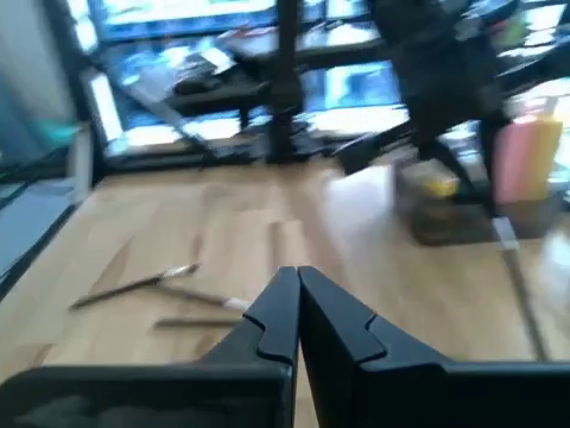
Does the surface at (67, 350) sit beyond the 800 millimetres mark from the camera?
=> no
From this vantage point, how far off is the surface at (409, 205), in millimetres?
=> 487 millimetres
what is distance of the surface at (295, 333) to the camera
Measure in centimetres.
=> 6.7 centimetres
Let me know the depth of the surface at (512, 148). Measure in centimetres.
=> 45.2 centimetres
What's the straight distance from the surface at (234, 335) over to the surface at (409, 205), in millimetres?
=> 453 millimetres
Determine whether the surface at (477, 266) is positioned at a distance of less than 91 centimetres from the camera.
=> yes
